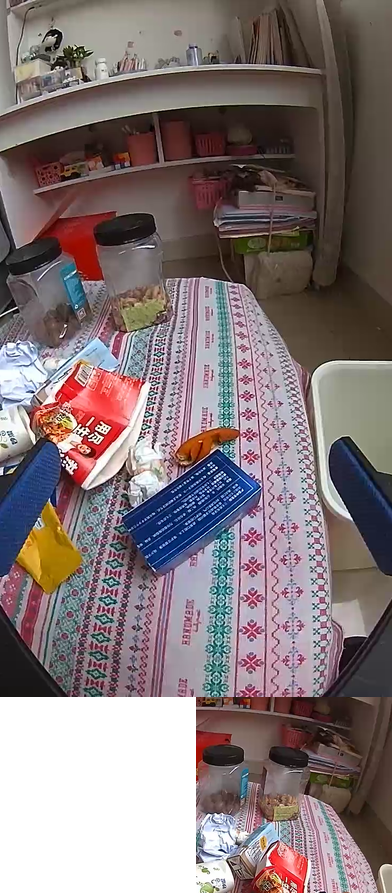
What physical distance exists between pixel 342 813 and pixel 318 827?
2.270 feet

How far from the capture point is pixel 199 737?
1060 mm

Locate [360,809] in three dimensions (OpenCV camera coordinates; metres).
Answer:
(0.384, 0.064, 1.184)

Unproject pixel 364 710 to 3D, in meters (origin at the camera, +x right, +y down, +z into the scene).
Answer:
(0.416, -0.472, 1.098)

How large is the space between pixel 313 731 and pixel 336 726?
16.2 centimetres

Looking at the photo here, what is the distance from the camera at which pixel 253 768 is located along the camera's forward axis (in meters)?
1.42

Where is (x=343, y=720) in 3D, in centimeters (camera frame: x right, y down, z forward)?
(32.1, -44.9, 122.8)

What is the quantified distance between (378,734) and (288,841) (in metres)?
0.81

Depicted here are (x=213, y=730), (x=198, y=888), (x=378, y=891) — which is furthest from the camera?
(x=213, y=730)

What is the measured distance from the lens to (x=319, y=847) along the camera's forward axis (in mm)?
476

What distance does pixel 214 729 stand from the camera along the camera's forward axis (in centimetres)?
124.3

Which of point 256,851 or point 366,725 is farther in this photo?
point 366,725

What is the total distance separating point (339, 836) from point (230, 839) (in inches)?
11.16

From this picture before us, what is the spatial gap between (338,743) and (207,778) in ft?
2.58

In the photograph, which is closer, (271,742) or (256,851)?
(256,851)

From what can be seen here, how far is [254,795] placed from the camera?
61.8cm

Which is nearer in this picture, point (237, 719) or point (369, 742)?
point (369, 742)

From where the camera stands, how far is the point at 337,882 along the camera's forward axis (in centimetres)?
40.0

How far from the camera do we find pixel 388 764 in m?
1.10

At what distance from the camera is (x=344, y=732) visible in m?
1.28

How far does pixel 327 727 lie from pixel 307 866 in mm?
1041

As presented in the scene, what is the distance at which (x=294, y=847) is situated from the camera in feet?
1.52

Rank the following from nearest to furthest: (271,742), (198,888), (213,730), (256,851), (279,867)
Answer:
(198,888)
(279,867)
(256,851)
(213,730)
(271,742)
